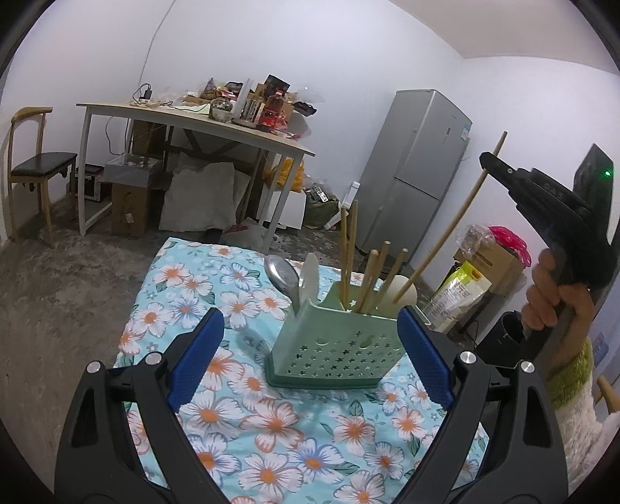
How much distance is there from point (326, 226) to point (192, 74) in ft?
6.599

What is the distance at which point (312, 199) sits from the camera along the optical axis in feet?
6.837

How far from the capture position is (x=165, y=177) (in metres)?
1.165

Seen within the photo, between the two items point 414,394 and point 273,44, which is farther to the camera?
point 273,44

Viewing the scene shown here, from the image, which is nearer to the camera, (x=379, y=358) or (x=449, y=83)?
(x=379, y=358)

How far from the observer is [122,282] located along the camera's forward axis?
81.8cm

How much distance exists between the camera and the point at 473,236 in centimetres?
141.7

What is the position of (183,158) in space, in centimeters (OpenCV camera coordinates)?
(-83.4, -57.6, 131.5)

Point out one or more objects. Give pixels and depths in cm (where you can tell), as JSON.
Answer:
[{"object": "metal spoon", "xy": [281, 271], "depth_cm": 28.6}, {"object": "white spatula", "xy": [310, 278], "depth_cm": 24.4}, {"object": "pale green perforated basket", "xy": [341, 348], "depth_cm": 26.0}, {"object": "chair", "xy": [34, 162]}, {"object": "pale rounded spoon", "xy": [409, 295], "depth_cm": 27.5}, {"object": "grey fridge", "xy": [419, 171], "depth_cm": 184.8}]

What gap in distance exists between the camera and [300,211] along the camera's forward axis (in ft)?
6.314

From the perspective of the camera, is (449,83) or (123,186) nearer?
(123,186)

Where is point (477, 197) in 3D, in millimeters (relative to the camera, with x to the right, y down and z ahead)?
(1514, -453, 1752)

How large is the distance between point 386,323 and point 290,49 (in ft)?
7.822

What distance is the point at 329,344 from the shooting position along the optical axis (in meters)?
0.252

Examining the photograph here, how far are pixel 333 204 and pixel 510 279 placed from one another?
5.428 feet

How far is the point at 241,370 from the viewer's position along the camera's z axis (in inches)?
10.10

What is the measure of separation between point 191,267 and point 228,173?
3.966 feet

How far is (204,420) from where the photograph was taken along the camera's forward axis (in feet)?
0.584
